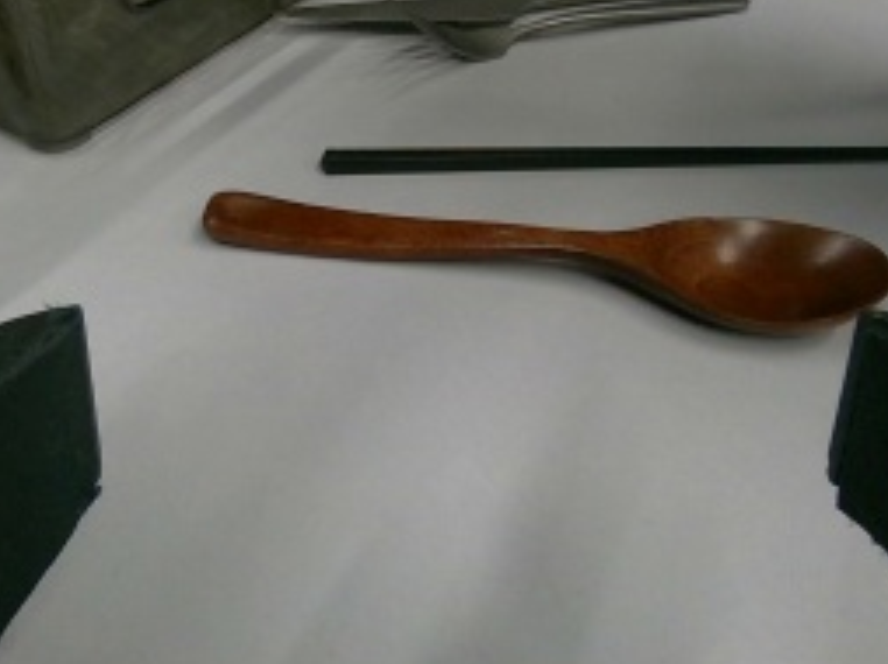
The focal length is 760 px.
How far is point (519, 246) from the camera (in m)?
0.209
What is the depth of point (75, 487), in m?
0.081
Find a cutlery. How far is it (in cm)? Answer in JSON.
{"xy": [459, 159], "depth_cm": 24.2}
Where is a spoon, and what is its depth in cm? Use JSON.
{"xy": [763, 274], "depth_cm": 21.0}
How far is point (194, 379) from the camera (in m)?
0.179
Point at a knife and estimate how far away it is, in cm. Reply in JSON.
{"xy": [480, 8], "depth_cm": 30.7}
